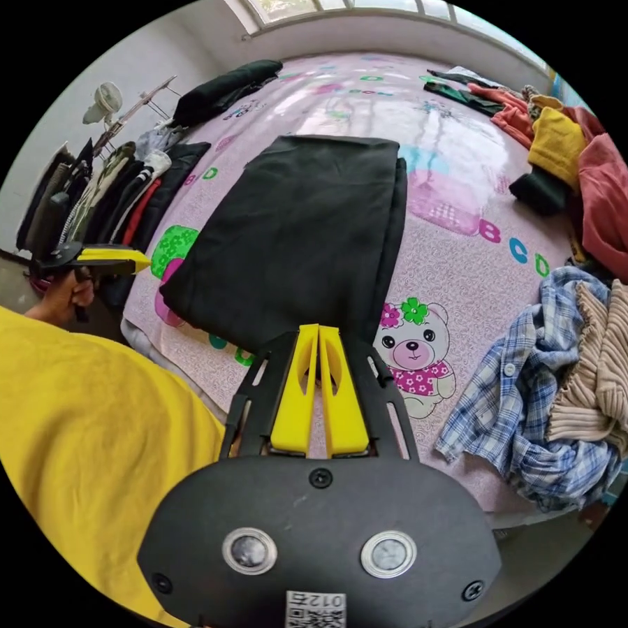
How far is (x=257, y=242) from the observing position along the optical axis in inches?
9.12

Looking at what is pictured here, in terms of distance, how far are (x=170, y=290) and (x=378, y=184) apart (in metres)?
0.321

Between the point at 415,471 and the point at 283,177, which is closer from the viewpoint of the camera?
the point at 415,471

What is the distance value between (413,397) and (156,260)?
1.570 ft

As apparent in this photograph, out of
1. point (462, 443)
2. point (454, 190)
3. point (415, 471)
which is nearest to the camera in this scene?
point (415, 471)

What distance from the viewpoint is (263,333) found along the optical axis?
210 mm

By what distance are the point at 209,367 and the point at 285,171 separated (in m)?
0.297

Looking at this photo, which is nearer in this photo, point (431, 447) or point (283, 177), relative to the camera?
point (431, 447)

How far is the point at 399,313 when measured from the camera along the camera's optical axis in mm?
202

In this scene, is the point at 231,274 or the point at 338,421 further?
the point at 231,274

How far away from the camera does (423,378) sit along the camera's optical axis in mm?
179

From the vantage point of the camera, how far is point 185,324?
262 millimetres

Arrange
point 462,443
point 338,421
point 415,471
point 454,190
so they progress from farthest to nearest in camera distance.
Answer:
point 454,190 → point 462,443 → point 338,421 → point 415,471

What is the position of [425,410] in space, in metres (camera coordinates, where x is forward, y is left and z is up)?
(0.170, -0.117, -0.100)

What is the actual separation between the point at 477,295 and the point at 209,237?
1.172 ft

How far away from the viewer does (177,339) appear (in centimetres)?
25.9

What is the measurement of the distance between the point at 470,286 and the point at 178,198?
0.593 m

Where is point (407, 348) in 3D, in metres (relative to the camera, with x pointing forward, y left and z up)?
(0.190, -0.099, -0.036)

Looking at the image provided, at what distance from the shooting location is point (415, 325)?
0.639ft

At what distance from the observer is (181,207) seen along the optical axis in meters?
0.324

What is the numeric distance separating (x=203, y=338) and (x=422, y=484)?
0.923 ft

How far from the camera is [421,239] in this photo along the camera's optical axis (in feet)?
0.695

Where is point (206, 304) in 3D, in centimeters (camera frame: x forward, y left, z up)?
(23.0, 13.8, 1.3)
